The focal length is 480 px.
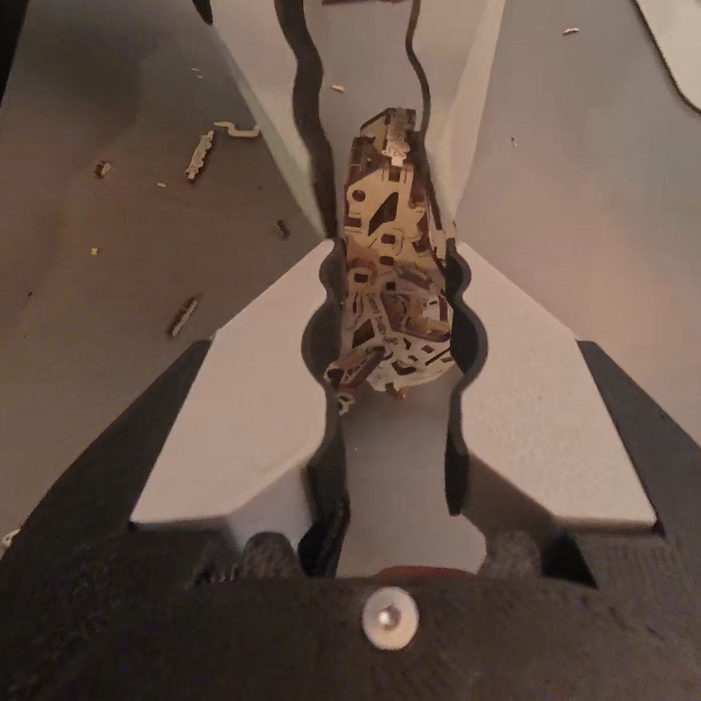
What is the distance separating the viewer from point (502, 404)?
3.11 inches

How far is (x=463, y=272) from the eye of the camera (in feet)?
0.371

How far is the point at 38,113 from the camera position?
261 mm

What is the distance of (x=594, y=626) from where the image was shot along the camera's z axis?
2.00 inches

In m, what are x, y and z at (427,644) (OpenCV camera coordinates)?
(0.009, 0.029, 0.052)

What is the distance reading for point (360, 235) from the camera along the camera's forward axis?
0.456 ft

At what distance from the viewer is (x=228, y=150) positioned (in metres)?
0.250

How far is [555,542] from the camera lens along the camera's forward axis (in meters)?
0.064

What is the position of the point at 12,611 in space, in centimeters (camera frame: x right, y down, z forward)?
(-3.6, 2.8, 6.2)

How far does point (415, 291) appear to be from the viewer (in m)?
0.145

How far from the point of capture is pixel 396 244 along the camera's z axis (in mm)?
138
